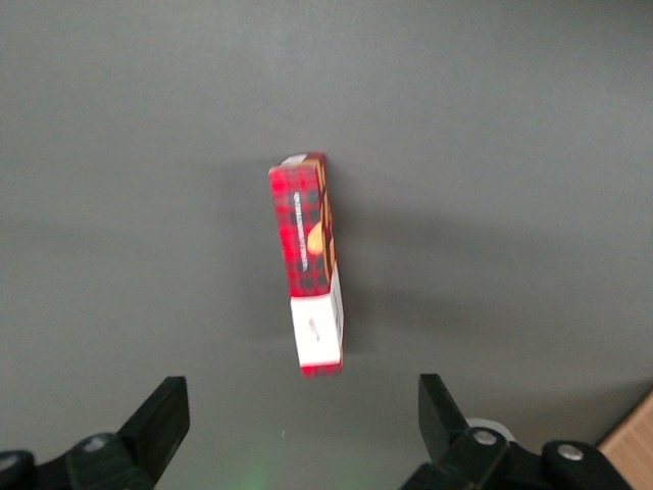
distance from camera to the point at (504, 371)? Answer in centimeters. Answer in JSON.
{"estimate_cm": 51}
distance from camera to the point at (309, 391)? Answer in centimeters. Answer in JSON.
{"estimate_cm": 54}
distance from camera to the point at (193, 236)? Answer in centimeters. Answer in JSON.
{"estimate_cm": 47}
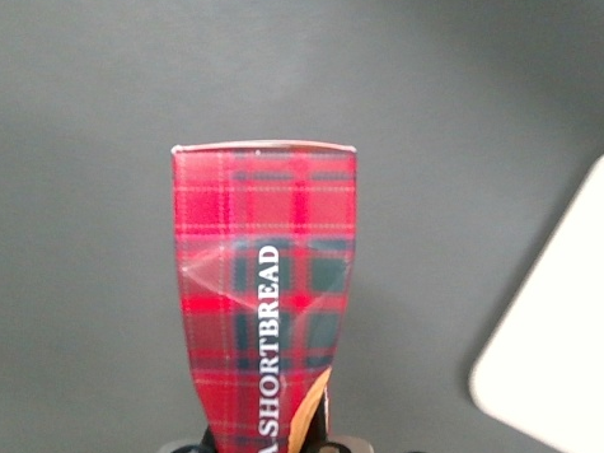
distance from camera to the point at (567, 210)? Answer in centimeters. Answer in JSON.
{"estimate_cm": 43}
distance from camera to the point at (52, 279)? Answer in centimeters. Answer in JSON.
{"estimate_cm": 42}
distance from camera to the point at (45, 152)? Answer in centimeters. Answer in JSON.
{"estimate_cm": 41}
